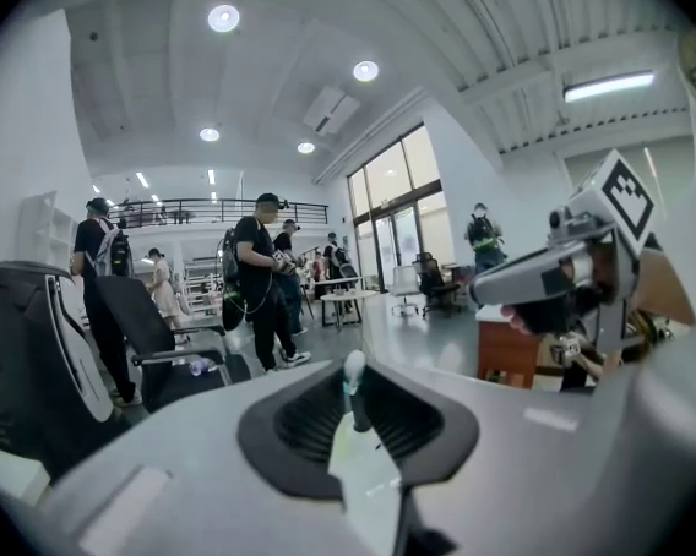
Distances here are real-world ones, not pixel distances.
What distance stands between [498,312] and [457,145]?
3699mm

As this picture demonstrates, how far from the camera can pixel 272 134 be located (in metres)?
4.47

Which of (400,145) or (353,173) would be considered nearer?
(400,145)

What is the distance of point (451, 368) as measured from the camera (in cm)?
137.2

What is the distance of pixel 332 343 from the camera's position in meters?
2.23

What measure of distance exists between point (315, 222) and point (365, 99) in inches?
159.33

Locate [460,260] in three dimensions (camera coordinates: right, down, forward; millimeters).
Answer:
(2219, -339, 3343)

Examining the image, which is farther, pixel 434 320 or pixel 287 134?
pixel 287 134

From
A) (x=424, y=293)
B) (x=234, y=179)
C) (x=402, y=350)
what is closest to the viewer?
(x=402, y=350)

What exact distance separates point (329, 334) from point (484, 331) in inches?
76.93

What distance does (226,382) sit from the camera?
1.981 ft

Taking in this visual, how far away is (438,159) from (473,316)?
3.26 metres

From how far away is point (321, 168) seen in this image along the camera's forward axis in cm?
604.7

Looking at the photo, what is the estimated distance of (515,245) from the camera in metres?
2.53

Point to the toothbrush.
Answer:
[352,381]

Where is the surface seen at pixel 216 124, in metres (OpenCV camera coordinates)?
(-3.720, -4.339, 3.573)

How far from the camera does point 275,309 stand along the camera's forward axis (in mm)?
1422

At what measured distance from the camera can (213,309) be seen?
4979mm
